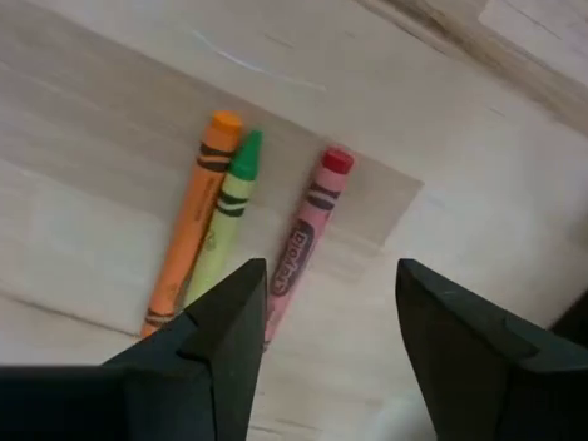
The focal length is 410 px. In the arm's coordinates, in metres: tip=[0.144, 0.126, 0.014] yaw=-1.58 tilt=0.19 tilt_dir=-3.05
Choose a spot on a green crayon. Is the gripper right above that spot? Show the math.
Green crayon: at (242, 176)
Going straight down, the gripper lands at: (337, 229)
Gap right in the image ≈ -0.029 m
Gap up in the image ≈ 0.021 m
Image right, in the arm's axes = (cos(yaw), sin(yaw)) = (cos(-1.58), sin(-1.58)) = (-0.009, -1.000)
Image up, in the arm's axes = (-sin(yaw), cos(yaw)) = (1.000, -0.009)
Move = gap right × image right + gap up × image up = -0.029 × (-0.009, -1.000) + 0.021 × (1.000, -0.009) = (0.021, 0.029) m
New position = tip + move = (0.144, 0.126) + (0.021, 0.029) = (0.165, 0.155) m
Distance to move = √(0.021² + 0.029²) = 0.036 m
Lined up (within 0.02 m)? 0.036 ≥ 0.02, so no
